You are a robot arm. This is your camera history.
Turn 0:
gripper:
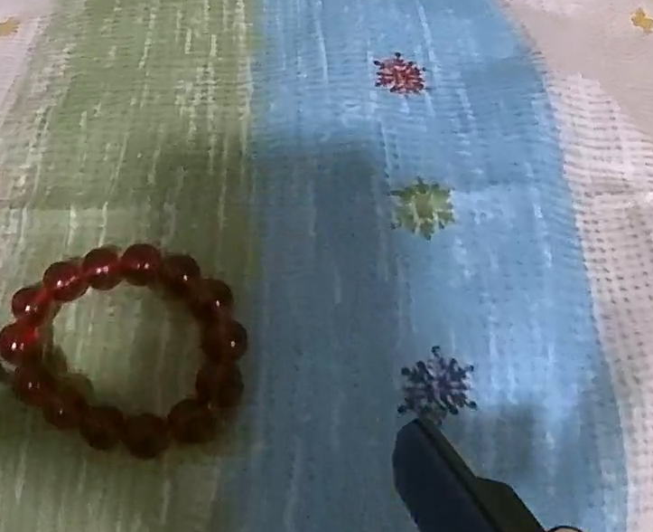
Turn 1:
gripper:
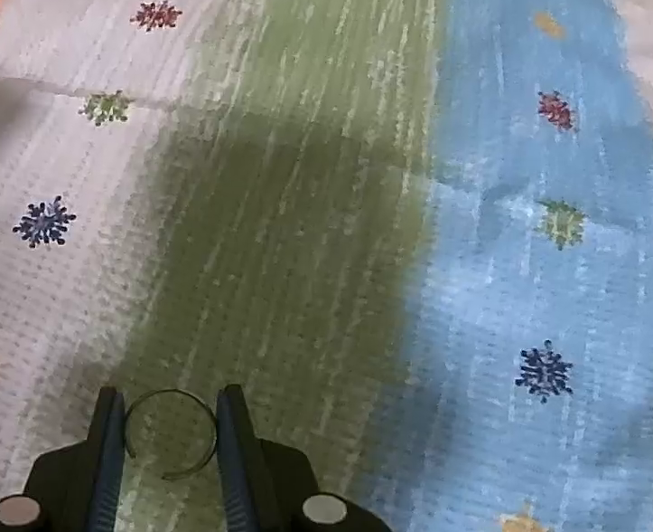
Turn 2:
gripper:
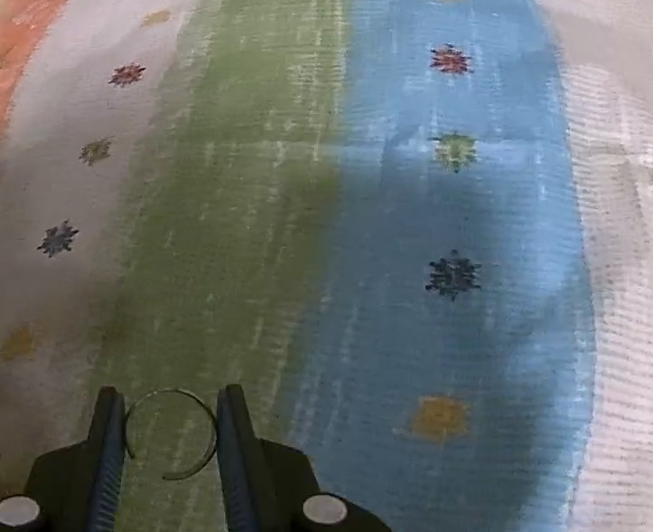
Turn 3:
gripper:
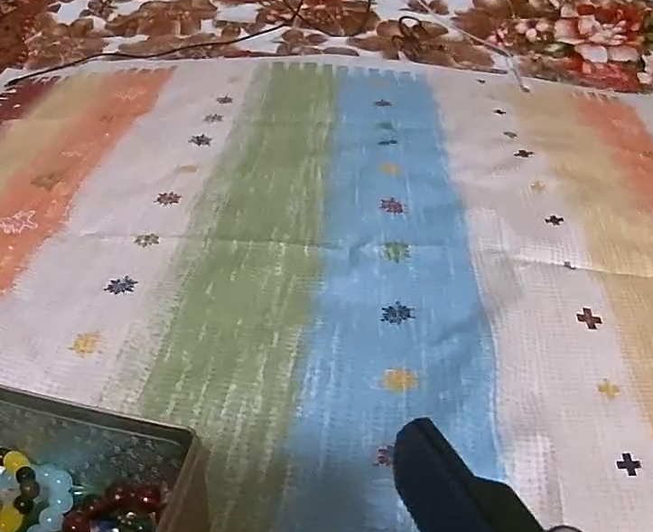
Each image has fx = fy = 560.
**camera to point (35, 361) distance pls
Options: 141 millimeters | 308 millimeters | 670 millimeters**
308 millimeters

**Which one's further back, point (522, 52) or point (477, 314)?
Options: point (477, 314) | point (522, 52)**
point (522, 52)

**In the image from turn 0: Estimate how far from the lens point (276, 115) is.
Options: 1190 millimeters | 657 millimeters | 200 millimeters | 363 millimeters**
200 millimeters

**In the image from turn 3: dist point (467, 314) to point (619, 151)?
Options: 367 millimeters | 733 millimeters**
367 millimeters

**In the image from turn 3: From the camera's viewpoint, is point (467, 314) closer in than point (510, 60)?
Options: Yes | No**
Yes

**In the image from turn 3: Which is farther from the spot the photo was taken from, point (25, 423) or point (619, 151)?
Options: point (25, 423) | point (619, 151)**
point (619, 151)

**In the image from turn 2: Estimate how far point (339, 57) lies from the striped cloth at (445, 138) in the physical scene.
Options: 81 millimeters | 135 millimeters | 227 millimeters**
81 millimeters

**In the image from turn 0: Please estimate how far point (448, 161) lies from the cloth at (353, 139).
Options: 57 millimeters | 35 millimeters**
35 millimeters

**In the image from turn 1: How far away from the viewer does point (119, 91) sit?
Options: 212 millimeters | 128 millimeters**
212 millimeters

